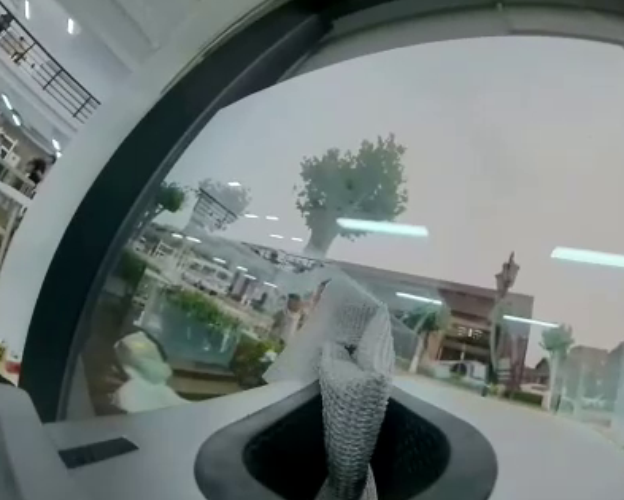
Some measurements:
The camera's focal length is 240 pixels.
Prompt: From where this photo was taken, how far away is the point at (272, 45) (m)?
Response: 0.784

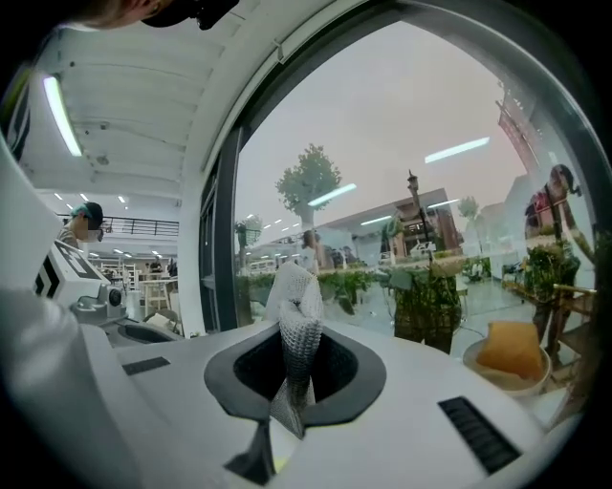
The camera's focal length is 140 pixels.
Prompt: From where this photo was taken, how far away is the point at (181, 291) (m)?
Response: 1.250

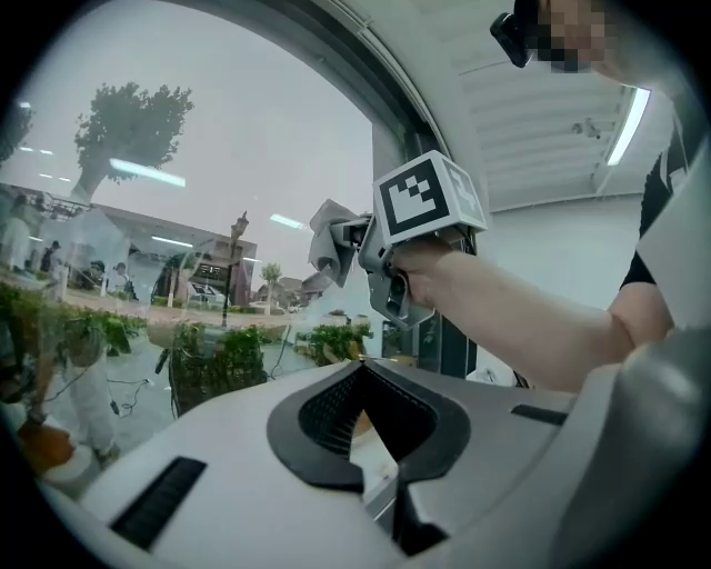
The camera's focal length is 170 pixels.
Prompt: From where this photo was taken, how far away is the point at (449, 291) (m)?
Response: 0.132

